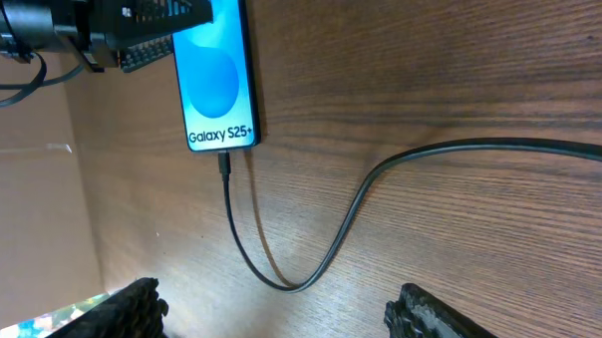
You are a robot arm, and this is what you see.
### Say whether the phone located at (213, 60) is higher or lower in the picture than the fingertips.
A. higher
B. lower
A

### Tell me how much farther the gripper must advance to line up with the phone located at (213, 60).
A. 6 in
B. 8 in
B

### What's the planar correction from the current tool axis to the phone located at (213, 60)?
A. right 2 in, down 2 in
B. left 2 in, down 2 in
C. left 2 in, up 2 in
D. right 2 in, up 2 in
C

